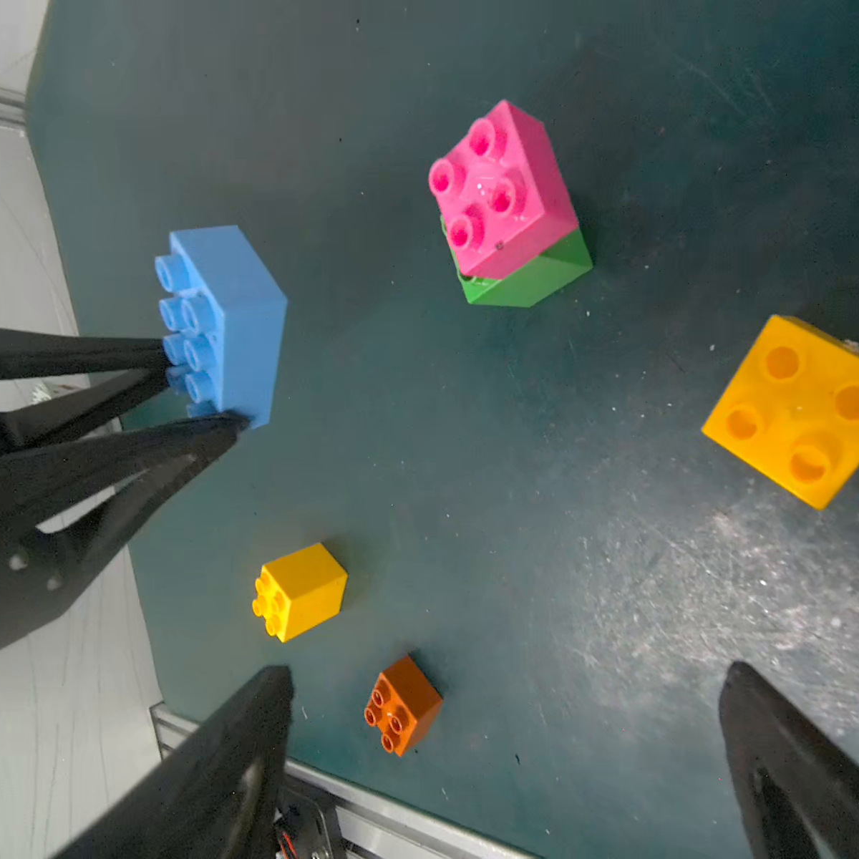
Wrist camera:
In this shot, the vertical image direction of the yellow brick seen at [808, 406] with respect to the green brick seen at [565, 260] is down.
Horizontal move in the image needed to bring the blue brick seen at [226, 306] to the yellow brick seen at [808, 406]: right.
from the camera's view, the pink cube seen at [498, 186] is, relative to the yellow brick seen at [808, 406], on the left.
